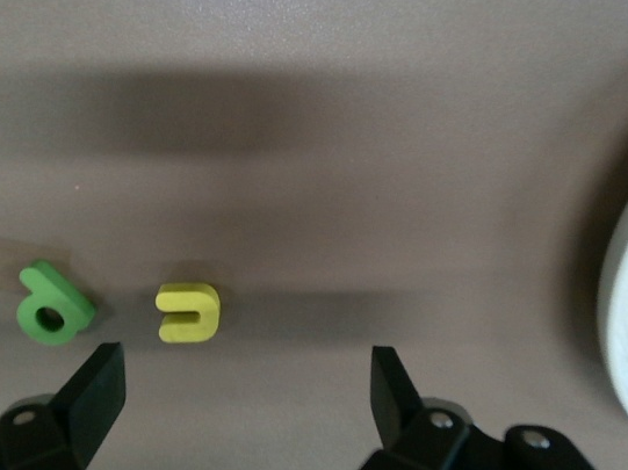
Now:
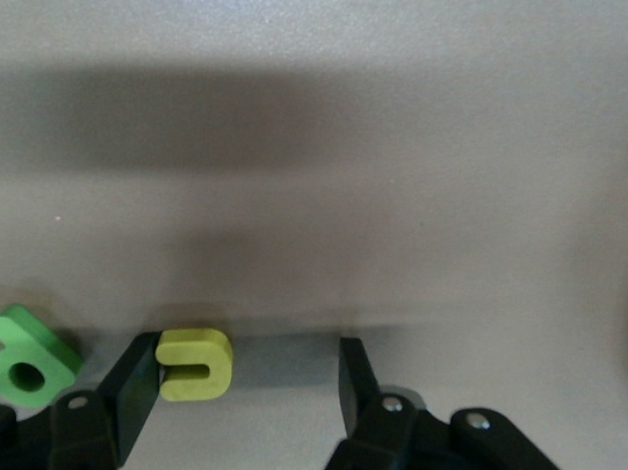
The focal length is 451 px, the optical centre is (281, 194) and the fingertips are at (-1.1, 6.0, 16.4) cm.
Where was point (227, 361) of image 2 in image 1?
[215, 309]
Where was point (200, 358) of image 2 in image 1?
[192, 306]
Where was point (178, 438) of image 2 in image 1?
[174, 375]
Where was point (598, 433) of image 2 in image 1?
[531, 381]
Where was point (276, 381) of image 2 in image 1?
[258, 327]
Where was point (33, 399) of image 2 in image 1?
[53, 338]
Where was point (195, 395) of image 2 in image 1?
[188, 337]
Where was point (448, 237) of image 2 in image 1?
[400, 209]
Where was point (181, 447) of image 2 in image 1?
[176, 383]
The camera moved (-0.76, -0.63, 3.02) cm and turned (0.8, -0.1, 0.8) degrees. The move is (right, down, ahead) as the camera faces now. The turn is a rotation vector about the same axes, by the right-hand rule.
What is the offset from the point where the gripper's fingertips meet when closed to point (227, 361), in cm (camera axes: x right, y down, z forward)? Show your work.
Match in image 1: (215, 309)
Lens distortion: small
Without the rotation = (215, 309) rotated by (-0.8, 0.1, -0.8) degrees = (217, 317)
Shift in y = 317 - 361 = -44 px
Pixels from centre = 317 - 194 = 123 px
Depth = (focal length * move down - pixels from centre * move ahead) / shift = (451 * (-0.63) - 123 * 3.02) / (-44) = (-284.13 - 371.46) / (-44) = -655.59 / (-44) = 14.9 cm
Right of the camera = (x - centre x) * depth / focal length = (227 - 281) * 14.9 / 451 = -1.8 cm
Down from the camera = (y - centre y) * depth / focal length = (361 - 194) * 14.9 / 451 = 5.5 cm
From the fingertips = (right, down, depth) - fingertips = (-1.8, 5.5, 14.9) - (-1.1, 6.0, 16.4) = (-0.7, -0.5, -1.5) cm
If I closed now, would that point be between the fingertips? yes
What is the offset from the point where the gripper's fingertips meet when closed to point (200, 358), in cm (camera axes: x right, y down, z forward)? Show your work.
Match in image 1: (192, 306)
Lens distortion: small
Without the rotation = (192, 306) rotated by (-0.8, 0.1, -0.8) degrees = (194, 314)
Shift in y = 314 - 358 = -44 px
Pixels from centre = 314 - 194 = 120 px
Depth = (focal length * move down - pixels from centre * move ahead) / shift = (451 * (-0.63) - 120 * 3.02) / (-44) = (-284.13 - 362.4) / (-44) = -646.53 / (-44) = 14.7 cm
Right of the camera = (x - centre x) * depth / focal length = (200 - 281) * 14.7 / 451 = -2.6 cm
Down from the camera = (y - centre y) * depth / focal length = (358 - 194) * 14.7 / 451 = 5.3 cm
From the fingertips = (right, down, depth) - fingertips = (-2.6, 5.3, 14.7) - (-1.1, 6.0, 16.4) = (-1.5, -0.7, -1.7) cm
If I closed now, would that point be between the fingertips? yes
